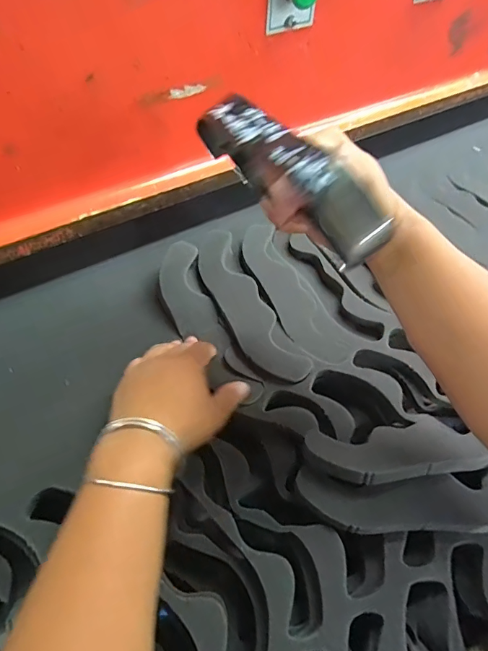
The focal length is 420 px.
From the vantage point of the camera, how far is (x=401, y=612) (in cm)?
32.6

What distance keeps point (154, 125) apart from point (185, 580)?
0.439m

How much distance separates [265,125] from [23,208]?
26.0 centimetres

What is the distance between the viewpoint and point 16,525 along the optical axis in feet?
1.136

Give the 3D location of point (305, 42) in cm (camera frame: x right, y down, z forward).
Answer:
(6.7, -31.1, 46.7)

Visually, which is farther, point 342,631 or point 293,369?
point 293,369

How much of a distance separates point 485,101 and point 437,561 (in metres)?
0.711

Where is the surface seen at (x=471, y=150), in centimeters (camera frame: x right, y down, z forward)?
(36.8, -28.4, 68.8)

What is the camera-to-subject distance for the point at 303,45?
46.8 centimetres

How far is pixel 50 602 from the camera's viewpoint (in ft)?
0.762

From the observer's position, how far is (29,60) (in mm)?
347

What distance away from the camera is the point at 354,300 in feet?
1.597

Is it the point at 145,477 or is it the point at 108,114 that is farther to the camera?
the point at 108,114

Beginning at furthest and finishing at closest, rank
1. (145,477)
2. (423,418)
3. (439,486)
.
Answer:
(423,418) > (439,486) > (145,477)

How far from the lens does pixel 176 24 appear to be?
0.389 meters

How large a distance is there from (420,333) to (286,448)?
6.35 inches

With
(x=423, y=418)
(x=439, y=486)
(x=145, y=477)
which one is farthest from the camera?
(x=423, y=418)

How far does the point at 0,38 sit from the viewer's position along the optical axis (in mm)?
325

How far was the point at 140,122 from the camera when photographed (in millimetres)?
439

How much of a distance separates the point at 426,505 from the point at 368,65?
0.517 metres

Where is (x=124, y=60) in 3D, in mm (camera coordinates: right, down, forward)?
(-109, -243, 389)

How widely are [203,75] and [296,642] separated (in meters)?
0.511

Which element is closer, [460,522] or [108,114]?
[460,522]
